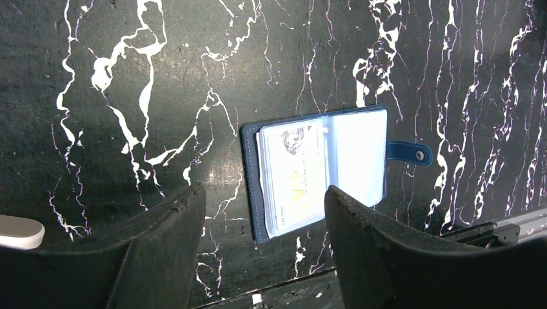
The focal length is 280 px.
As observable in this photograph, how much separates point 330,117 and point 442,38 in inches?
7.42

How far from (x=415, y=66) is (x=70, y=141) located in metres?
0.32

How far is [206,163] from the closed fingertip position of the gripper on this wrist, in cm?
8.0

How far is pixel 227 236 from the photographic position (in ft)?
0.77

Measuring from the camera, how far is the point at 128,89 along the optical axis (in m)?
0.18

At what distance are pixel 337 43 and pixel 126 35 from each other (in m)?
0.17

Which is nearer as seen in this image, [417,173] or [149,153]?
[149,153]

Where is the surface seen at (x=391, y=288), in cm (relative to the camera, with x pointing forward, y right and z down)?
(6.8, 3.1, 3.3)

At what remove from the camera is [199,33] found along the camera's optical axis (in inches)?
7.75

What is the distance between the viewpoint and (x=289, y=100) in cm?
23.8

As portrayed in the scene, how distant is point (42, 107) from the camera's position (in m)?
0.16

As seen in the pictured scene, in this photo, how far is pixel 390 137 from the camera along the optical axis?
0.30 m

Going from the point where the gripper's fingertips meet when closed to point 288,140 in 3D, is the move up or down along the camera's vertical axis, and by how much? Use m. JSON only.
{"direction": "up", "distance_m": 0.032}

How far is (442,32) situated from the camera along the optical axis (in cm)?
31.3

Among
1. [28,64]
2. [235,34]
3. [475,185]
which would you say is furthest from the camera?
[475,185]

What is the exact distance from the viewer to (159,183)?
20.1cm

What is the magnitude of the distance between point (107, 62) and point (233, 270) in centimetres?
18.6

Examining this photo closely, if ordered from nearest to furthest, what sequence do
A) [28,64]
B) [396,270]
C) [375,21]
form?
[396,270] → [28,64] → [375,21]

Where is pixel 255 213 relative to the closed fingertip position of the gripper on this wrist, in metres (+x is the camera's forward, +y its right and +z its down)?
(0.085, -0.009, 0.030)

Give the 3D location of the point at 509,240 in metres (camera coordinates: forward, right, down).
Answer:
(0.464, 0.408, 0.141)

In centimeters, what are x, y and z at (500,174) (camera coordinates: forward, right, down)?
(42.9, 36.2, 2.8)

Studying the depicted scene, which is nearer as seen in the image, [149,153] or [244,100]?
[149,153]

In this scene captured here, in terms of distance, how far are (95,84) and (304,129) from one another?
0.15m

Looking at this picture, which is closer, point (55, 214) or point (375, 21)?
point (55, 214)

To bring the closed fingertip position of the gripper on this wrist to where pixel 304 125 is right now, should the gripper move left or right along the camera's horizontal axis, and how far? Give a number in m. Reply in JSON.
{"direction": "right", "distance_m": 0.032}

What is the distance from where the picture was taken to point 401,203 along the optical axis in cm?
32.9

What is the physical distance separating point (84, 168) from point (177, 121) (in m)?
0.07
